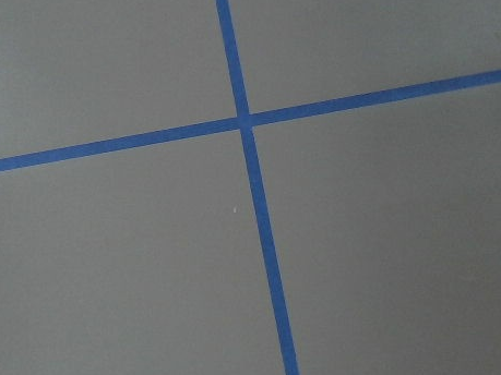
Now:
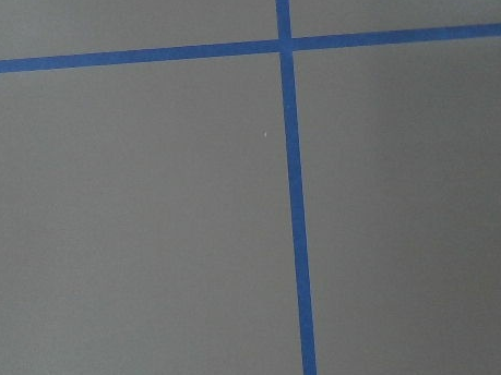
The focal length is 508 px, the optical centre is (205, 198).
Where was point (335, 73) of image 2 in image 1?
[296, 143]
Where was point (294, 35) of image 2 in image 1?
[251, 112]
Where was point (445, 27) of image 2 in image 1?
[398, 88]
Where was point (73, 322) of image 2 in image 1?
out of view
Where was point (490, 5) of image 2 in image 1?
[439, 63]
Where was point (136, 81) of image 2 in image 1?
[104, 170]
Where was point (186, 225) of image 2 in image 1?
[164, 307]
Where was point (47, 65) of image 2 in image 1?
[17, 164]
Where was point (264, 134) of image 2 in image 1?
[233, 210]
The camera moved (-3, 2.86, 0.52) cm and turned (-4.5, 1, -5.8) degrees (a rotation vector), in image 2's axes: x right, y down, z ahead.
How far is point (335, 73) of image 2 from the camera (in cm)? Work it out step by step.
Match in image 1: (296, 143)
Lens distortion: small
Without the rotation = (296, 143) rotated by (4.5, -1, 5.8) degrees = (295, 112)
Parallax in x = 295 - 335 = -40 px
Pixels from centre = 295 - 205 = 90 px
Depth = (focal length * move right - pixels from centre * move ahead) / parallax = (508 * (-3) - 90 * 0.52) / (-40) = (-1524 - 46.8) / (-40) = -1570.8 / (-40) = 39.3 cm
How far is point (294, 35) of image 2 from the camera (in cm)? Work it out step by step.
Match in image 1: (251, 112)
Lens distortion: small
Without the rotation = (251, 112) rotated by (4.5, -1, 5.8) degrees = (253, 75)
Parallax in x = 253 - 294 = -41 px
Pixels from centre = 253 - 205 = 48 px
Depth = (focal length * move right - pixels from centre * move ahead) / parallax = (508 * (-3) - 48 * 0.52) / (-41) = (-1524 - 24.96) / (-41) = -1548.96 / (-41) = 37.8 cm
